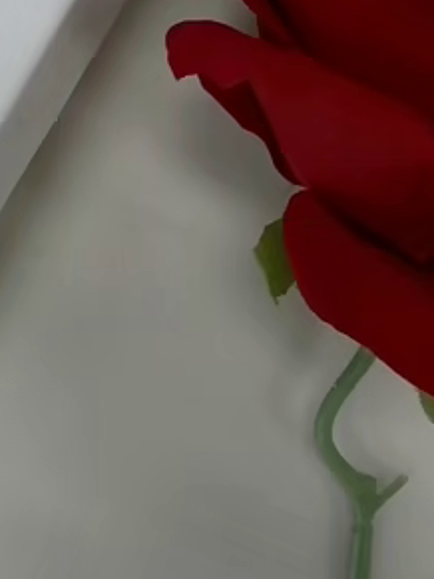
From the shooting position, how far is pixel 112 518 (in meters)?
0.202

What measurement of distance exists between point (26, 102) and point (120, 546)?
12.3 centimetres

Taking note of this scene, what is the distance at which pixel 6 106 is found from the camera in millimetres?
123

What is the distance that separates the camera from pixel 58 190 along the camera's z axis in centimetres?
16.9

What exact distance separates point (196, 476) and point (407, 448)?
0.053 m

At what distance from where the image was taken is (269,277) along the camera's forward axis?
0.578 ft

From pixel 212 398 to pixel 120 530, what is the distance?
0.044 m

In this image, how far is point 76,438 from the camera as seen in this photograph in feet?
0.634

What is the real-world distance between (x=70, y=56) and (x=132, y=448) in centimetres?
9.8

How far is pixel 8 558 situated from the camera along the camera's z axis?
0.207 metres

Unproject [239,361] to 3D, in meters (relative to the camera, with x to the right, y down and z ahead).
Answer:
(0.006, 0.017, 0.185)

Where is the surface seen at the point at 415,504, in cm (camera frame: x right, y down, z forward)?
(5.1, 5.5, 20.1)

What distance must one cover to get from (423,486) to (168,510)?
0.065 m

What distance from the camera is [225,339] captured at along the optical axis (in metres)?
0.183

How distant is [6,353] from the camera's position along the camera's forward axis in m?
0.184

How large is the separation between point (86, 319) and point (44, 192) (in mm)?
31

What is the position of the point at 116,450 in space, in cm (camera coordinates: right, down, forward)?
(-2.4, 3.9, 19.4)

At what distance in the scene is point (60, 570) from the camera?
20.8 cm
